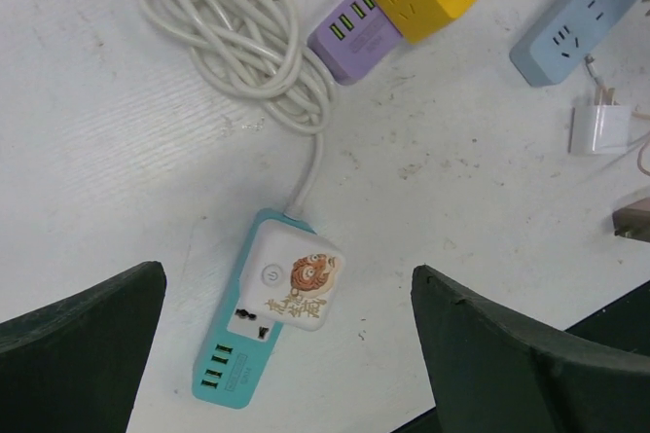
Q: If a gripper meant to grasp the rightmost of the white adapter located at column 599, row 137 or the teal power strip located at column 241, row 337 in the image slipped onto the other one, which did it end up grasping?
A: The teal power strip.
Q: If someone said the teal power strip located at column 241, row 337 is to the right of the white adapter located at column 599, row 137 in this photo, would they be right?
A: No.
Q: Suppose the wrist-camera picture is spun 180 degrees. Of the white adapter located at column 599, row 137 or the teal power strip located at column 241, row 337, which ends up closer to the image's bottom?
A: The white adapter.
